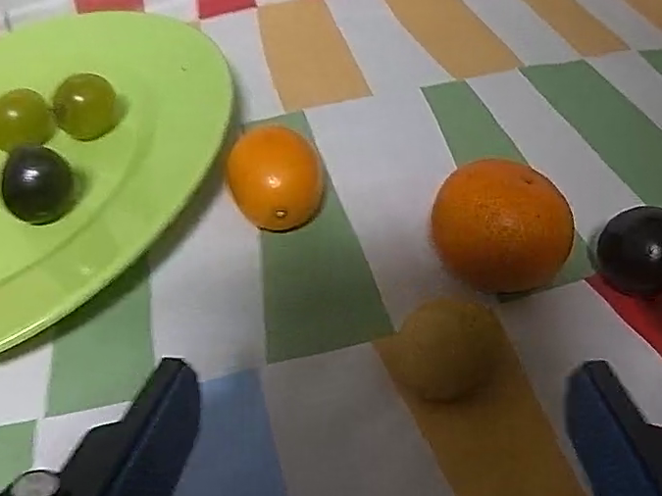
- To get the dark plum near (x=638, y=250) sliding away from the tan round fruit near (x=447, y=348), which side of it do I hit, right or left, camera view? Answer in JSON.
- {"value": "left"}
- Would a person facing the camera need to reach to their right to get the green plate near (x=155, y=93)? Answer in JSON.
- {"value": "yes"}
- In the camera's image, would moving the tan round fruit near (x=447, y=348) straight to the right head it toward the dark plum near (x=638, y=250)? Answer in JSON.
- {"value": "yes"}
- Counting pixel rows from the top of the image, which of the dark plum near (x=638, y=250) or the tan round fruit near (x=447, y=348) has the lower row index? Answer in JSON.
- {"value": "the dark plum"}
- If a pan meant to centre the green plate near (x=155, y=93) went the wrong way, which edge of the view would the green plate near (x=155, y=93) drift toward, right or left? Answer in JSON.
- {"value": "left"}
